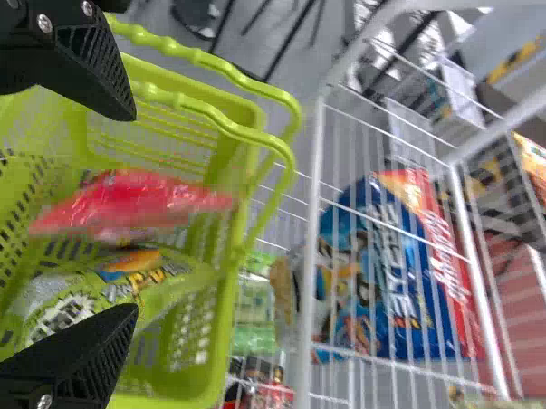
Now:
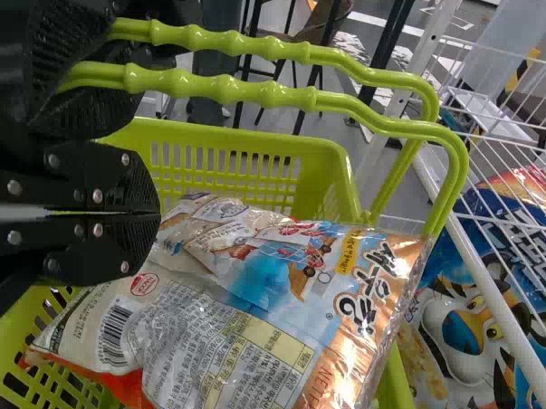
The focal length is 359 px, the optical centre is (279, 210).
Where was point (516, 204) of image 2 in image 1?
[392, 198]
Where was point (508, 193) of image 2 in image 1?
[392, 189]
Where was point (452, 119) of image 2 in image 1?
[436, 90]
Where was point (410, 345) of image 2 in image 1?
[283, 282]
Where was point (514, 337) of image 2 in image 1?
[306, 296]
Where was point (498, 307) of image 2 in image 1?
[307, 274]
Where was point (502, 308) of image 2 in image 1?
[309, 275]
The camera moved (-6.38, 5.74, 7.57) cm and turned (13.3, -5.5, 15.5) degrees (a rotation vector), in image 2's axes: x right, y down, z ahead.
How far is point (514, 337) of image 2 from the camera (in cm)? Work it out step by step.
In image 1: (306, 296)
Lens distortion: small
With the camera's turn undone = (306, 296) rotated by (-13.3, 5.5, -15.5) degrees = (381, 375)
Disparity in x = 381 - 514 = -133 px
Pixels from centre = 381 - 279 = 102 px
Depth = (focal length * move right - pixels from centre * move ahead) / disparity = (359 * (-6.38) - 102 * 7.57) / (-133) = (-2290.42 - 772.14) / (-133) = -3062.56 / (-133) = 23.0 cm
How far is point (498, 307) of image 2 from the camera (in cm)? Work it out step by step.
In image 1: (307, 274)
Lens distortion: small
With the camera's turn undone = (307, 274) rotated by (-13.3, 5.5, -15.5) degrees = (374, 350)
Disparity in x = 374 - 498 = -124 px
Pixels from centre = 374 - 279 = 95 px
Depth = (focal length * move right - pixels from centre * move ahead) / disparity = (359 * (-6.38) - 95 * 7.57) / (-124) = (-2290.42 - 719.15) / (-124) = -3009.57 / (-124) = 24.3 cm
